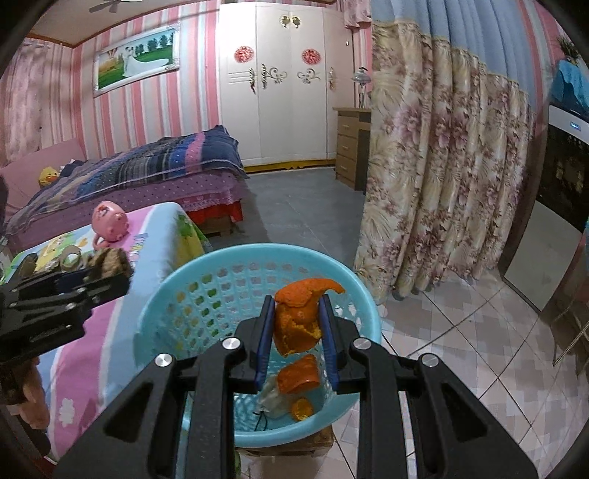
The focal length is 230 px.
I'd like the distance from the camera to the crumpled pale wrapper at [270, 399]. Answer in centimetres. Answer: 30.3 centimetres
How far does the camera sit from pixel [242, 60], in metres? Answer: 1.780 metres
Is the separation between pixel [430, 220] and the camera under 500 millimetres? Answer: No
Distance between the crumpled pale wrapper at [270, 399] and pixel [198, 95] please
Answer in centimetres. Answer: 316.6 centimetres
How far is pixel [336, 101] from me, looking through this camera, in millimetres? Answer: 2299 millimetres
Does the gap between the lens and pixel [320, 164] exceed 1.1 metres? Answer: Yes
